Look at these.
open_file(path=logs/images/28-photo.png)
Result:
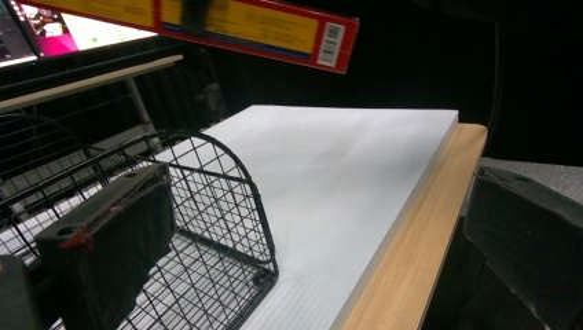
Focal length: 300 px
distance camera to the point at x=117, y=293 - 2.5 in
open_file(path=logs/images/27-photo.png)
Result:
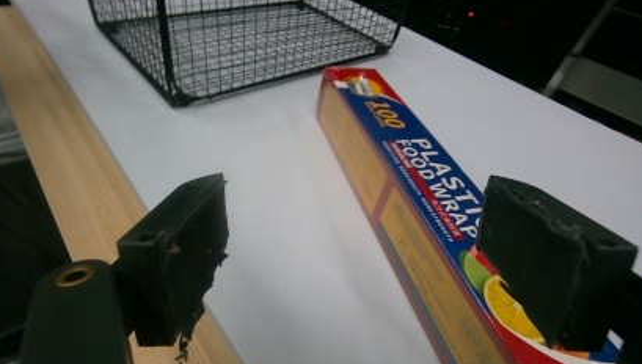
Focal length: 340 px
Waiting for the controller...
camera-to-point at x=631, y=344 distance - 2.4 in
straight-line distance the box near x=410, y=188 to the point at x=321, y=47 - 12.4 in
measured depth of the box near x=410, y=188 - 8.0 in
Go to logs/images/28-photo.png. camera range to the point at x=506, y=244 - 3.0 in
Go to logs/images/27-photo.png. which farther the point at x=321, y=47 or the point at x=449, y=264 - the point at x=321, y=47
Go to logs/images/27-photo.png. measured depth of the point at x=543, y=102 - 17.8 in
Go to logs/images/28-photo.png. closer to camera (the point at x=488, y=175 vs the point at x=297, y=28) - the point at x=488, y=175
